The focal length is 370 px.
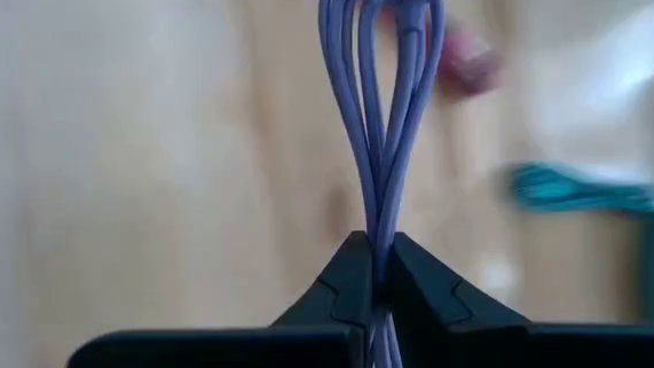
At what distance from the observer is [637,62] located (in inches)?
12.20

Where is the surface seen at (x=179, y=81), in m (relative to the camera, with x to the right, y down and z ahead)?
(-0.058, -0.040, 0.149)

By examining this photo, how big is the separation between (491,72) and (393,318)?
0.194 meters

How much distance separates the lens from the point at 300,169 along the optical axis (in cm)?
16.9

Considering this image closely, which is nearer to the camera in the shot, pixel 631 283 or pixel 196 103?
pixel 196 103

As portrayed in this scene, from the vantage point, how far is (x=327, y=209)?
0.173 metres

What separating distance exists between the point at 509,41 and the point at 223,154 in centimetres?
20.0

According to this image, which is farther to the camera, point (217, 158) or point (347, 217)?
point (347, 217)

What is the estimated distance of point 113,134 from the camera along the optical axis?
0.139m

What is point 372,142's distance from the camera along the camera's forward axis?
96mm

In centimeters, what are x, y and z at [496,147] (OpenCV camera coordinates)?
(10.6, -2.3, 22.5)

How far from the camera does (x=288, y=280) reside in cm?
16.3

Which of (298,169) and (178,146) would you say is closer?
(178,146)

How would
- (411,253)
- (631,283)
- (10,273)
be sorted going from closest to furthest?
1. (411,253)
2. (10,273)
3. (631,283)

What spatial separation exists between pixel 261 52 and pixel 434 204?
4.65 inches

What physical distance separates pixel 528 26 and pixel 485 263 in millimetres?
166

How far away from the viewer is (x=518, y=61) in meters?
0.240

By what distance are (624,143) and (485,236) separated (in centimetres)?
18.4

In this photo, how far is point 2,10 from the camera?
12.7 cm

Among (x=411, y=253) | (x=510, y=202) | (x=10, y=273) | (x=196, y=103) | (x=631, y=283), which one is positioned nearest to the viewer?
(x=411, y=253)

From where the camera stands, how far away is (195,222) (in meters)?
0.148

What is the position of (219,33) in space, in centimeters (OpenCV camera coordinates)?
(-4.5, -6.3, 15.7)
